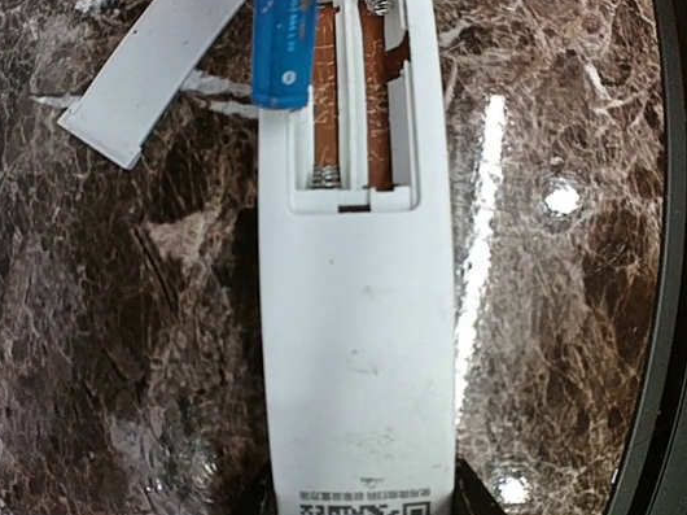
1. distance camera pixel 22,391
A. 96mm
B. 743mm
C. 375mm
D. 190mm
A
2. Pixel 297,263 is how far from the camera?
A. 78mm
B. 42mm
A
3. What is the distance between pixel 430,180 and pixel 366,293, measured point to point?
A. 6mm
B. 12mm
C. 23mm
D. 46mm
C
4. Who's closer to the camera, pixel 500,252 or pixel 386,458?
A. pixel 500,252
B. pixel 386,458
B
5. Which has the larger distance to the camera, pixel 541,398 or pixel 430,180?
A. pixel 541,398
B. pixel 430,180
A
